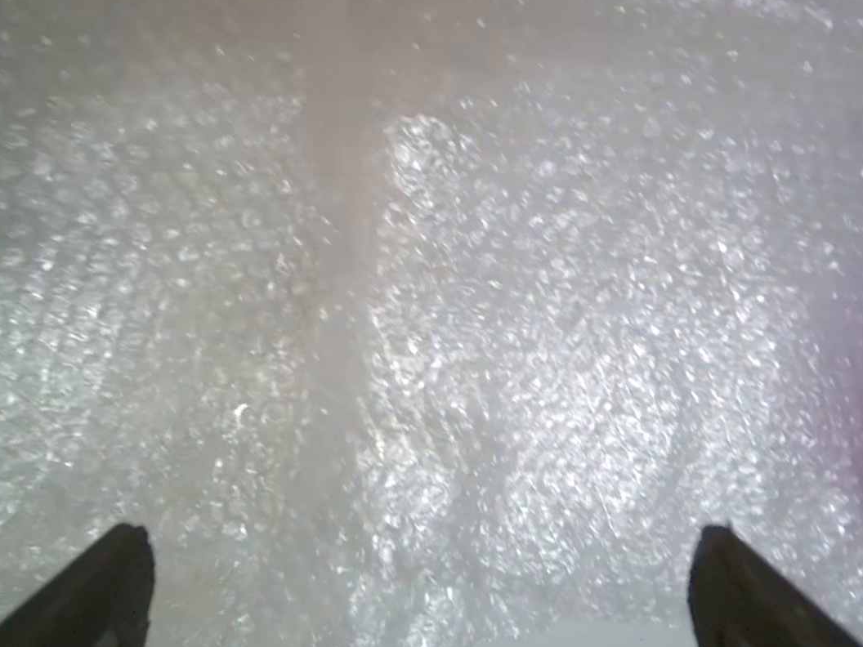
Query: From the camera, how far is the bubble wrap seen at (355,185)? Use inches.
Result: I'd estimate 8.4 in.
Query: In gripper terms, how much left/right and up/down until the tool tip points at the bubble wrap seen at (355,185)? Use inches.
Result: You'd go 1.0 in left and 0.4 in up.
